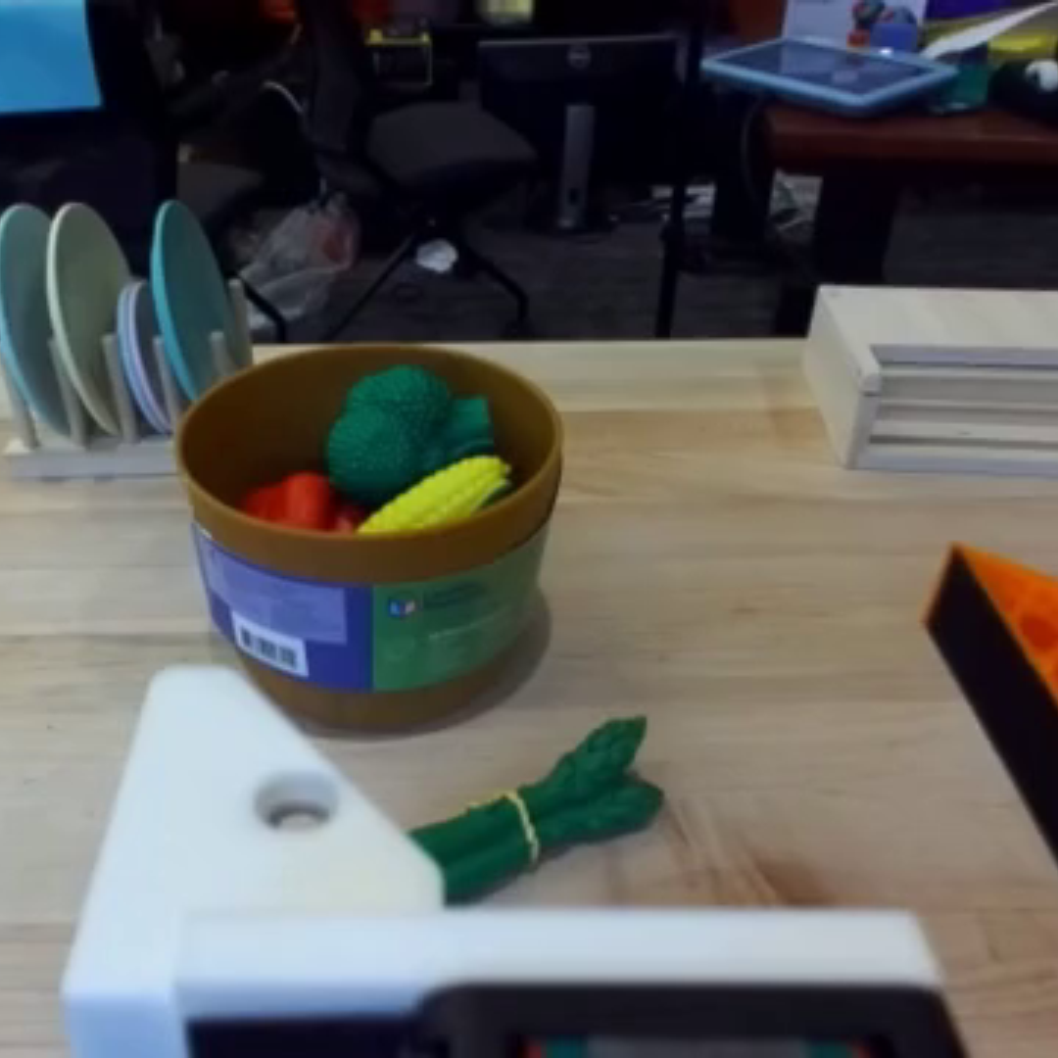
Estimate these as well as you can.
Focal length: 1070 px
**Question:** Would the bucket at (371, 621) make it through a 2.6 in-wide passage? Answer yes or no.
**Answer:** no

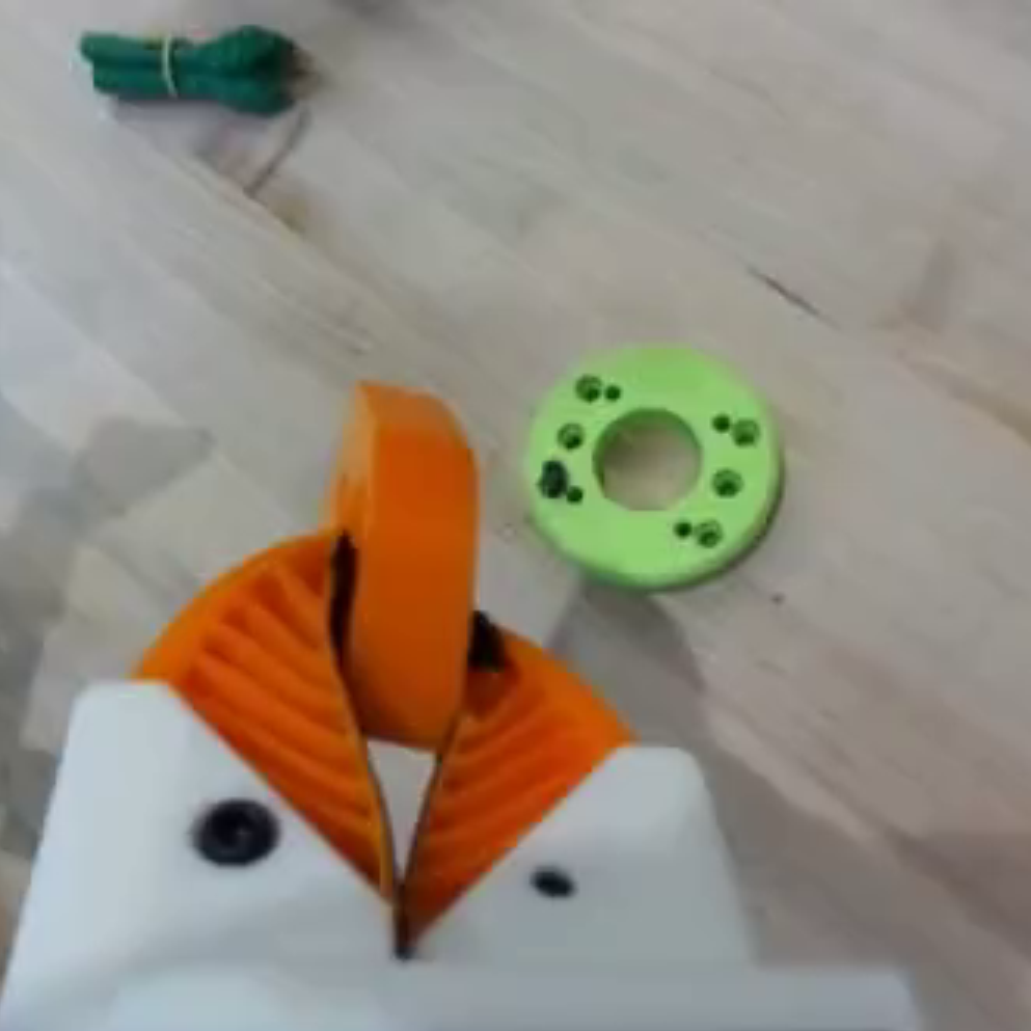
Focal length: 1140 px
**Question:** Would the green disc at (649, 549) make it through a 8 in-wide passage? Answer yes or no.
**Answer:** yes

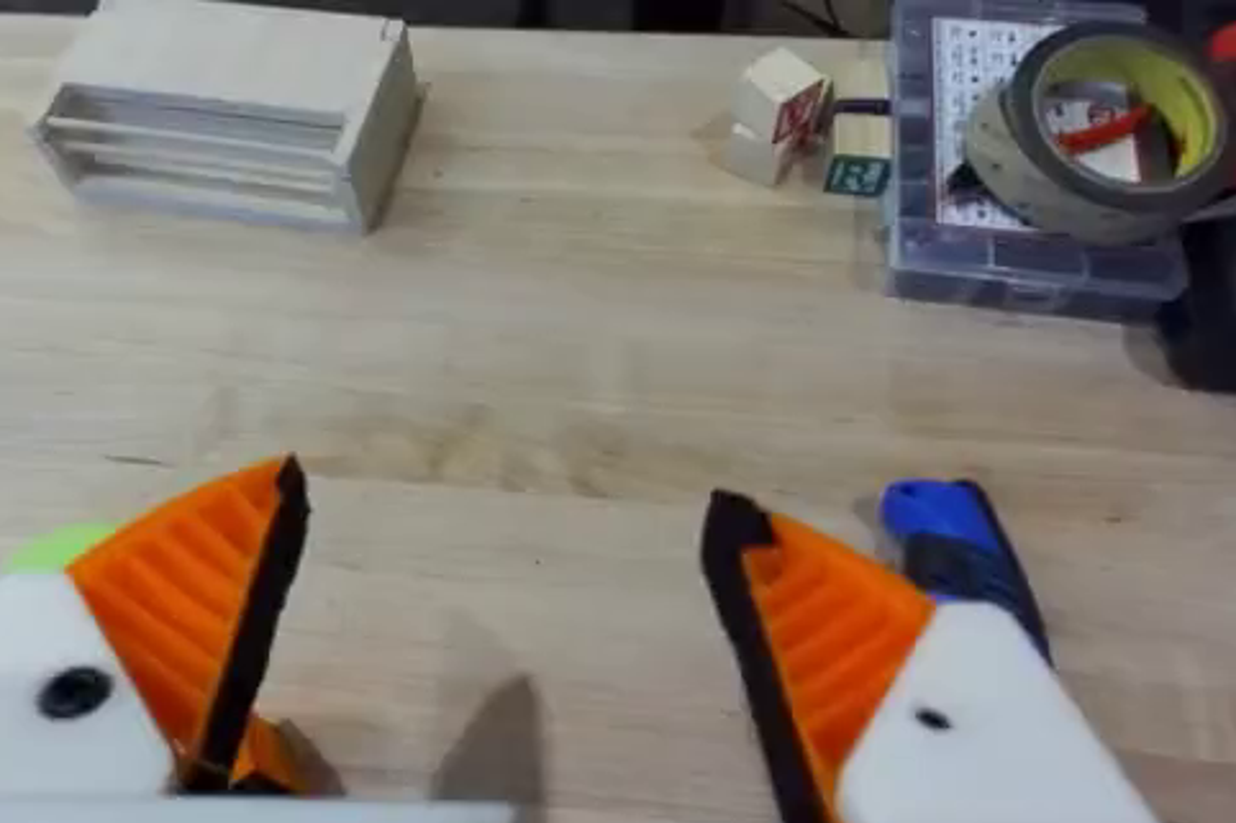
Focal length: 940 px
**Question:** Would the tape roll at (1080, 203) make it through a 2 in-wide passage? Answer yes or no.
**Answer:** no

